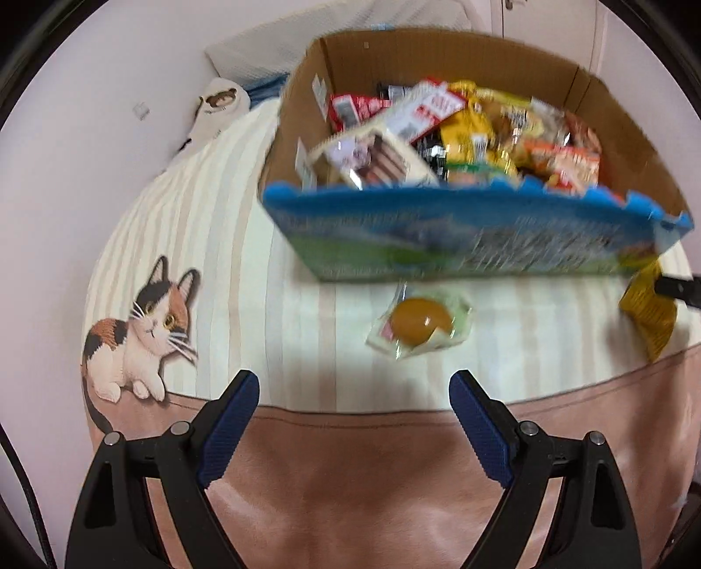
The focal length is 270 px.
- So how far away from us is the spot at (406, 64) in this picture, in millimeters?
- 207 mm.
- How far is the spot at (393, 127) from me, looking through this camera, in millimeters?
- I'd estimate 197 mm.
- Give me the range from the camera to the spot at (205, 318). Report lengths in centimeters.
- Maybe 20.8 cm.
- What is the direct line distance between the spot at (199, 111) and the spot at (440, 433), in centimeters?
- approx 142.9 cm
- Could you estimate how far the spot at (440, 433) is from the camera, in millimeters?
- It's roughly 158 mm from the lens.
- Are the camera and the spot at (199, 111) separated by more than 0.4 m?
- yes
